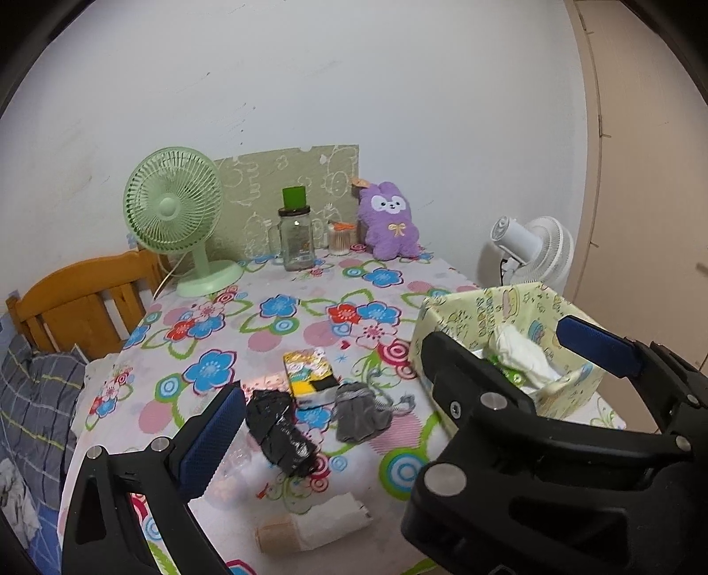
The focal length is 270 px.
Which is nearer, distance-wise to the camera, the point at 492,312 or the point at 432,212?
the point at 492,312

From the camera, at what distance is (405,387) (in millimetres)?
306

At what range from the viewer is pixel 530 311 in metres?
0.326

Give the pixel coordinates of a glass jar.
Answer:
(297, 239)

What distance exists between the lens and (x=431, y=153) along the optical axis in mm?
677

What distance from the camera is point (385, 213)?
24.68 inches

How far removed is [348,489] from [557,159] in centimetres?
125.3

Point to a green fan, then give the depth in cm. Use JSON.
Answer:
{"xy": [175, 212], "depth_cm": 39.1}

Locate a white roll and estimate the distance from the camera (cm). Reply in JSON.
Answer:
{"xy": [319, 522], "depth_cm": 16.0}

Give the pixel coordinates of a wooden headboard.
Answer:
(80, 301)

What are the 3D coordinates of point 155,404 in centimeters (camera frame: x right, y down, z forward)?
(-26.6, 12.4, 27.1)

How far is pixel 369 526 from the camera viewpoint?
0.557ft

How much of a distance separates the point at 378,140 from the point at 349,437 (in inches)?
27.48

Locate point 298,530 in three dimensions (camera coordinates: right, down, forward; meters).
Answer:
(-0.044, 0.169, 0.154)

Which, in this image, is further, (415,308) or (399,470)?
(415,308)

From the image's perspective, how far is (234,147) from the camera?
54.5 cm

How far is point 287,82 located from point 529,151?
2.759 feet

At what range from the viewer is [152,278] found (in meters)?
0.595

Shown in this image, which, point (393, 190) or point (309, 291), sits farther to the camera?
point (393, 190)

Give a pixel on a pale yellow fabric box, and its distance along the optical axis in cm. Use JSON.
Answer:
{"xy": [460, 316], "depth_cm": 29.5}

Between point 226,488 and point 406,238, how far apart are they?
0.606m

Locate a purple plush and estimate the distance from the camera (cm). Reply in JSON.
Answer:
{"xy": [390, 221], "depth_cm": 62.5}

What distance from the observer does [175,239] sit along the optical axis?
0.427 metres
